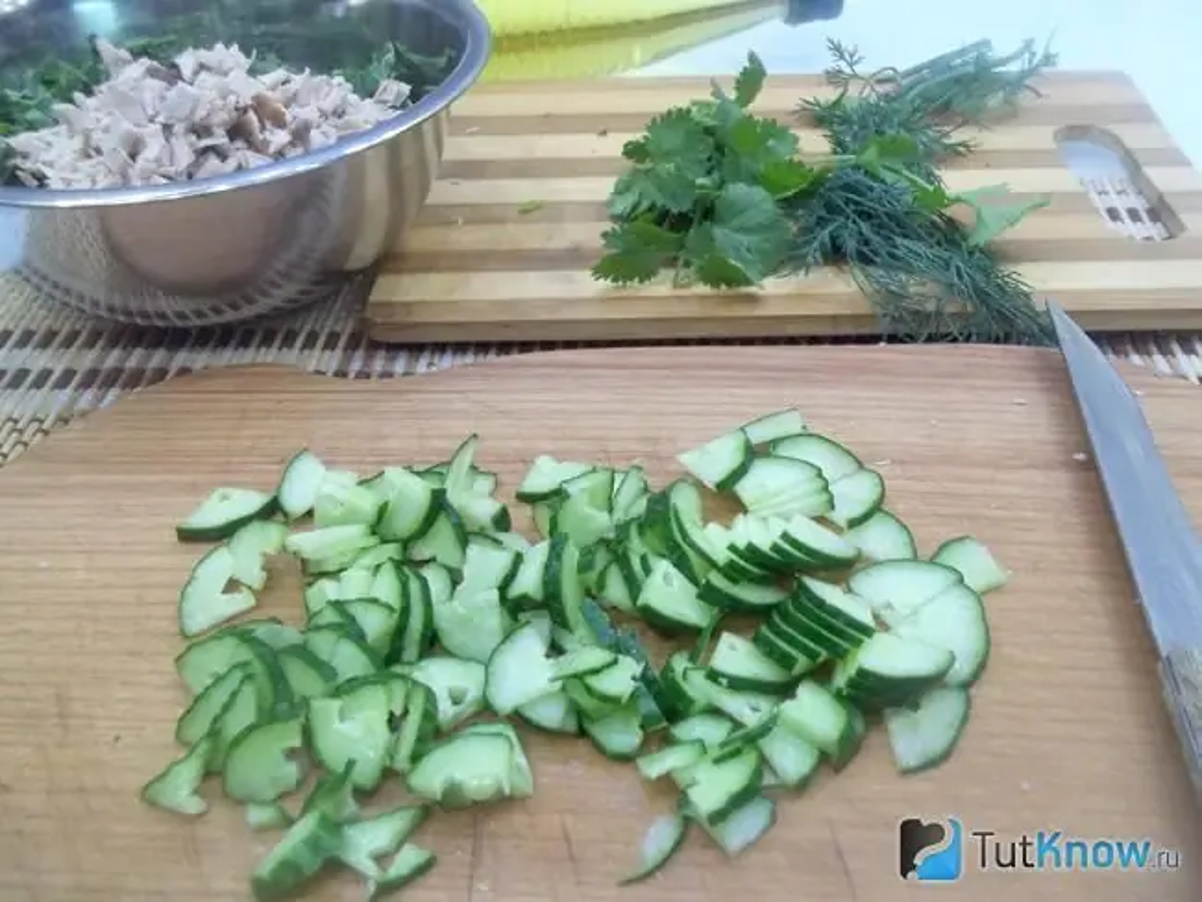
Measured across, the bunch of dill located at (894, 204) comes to 3.8 inches.
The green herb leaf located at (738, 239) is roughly 1.5 inches across.
